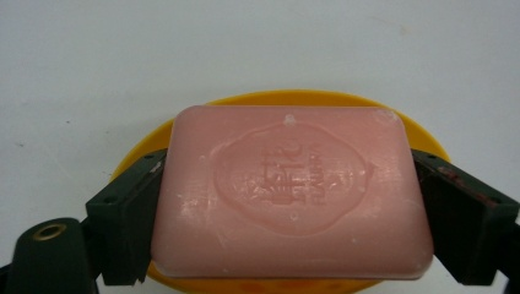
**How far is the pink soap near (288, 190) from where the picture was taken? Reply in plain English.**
The camera sees the pink soap near (288, 190) at a depth of 7.2 centimeters.

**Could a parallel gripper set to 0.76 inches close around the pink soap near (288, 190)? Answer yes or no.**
no

